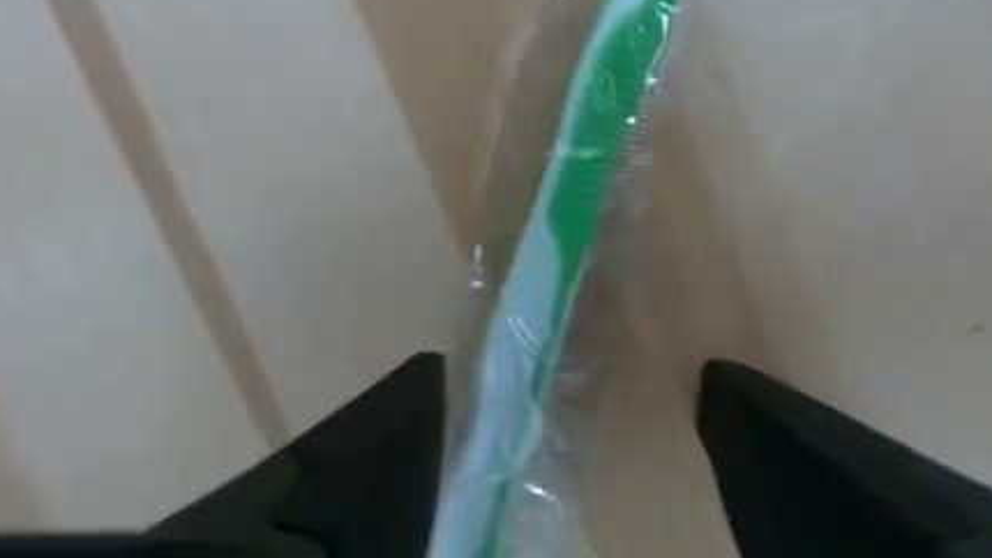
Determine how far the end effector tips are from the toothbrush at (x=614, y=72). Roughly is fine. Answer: Approximately 0.04 m.
